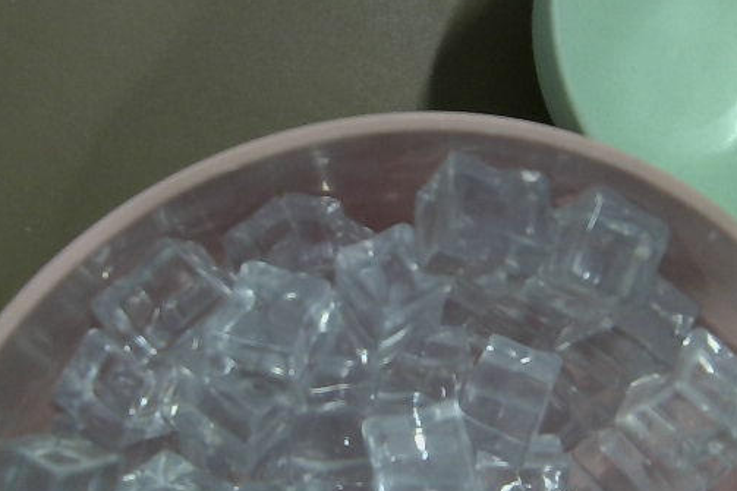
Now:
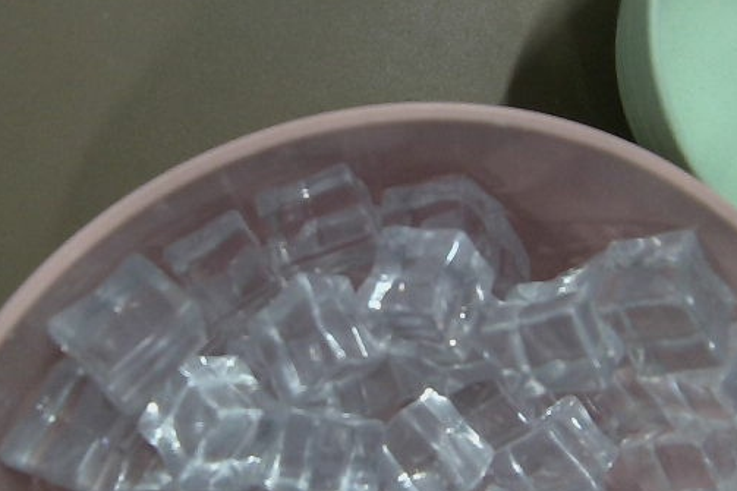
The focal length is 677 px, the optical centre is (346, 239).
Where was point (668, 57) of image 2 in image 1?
[598, 38]
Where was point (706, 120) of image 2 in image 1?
[639, 102]
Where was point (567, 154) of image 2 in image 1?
[439, 144]
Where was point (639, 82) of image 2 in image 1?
[548, 66]
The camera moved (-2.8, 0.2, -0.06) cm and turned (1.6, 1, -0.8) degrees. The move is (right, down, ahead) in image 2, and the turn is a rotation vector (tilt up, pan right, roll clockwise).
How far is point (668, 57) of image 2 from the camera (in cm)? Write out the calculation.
In image 1: (598, 38)
Lens distortion: small
With the camera's turn undone = (598, 38) rotated by (-1.6, -1, 0.8) degrees = (585, 63)
Shift in x = 585 - 668 = -83 px
Pixels from centre = 585 - 346 = 239 px
Depth = (focal length * move right - pixels from centre * move ahead) / shift = (677 * (-2.8) - 239 * (-0.06)) / (-83) = (-1895.6 - (-14.34)) / (-83) = -1881.26 / (-83) = 22.7 cm
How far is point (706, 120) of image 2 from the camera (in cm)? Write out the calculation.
In image 1: (639, 102)
Lens distortion: small
With the camera's turn undone = (639, 102) rotated by (-1.6, -1, 0.8) degrees = (625, 126)
Shift in x = 625 - 706 = -81 px
Pixels from centre = 625 - 346 = 279 px
Depth = (focal length * move right - pixels from centre * move ahead) / shift = (677 * (-2.8) - 279 * (-0.06)) / (-81) = (-1895.6 - (-16.74)) / (-81) = -1878.86 / (-81) = 23.2 cm
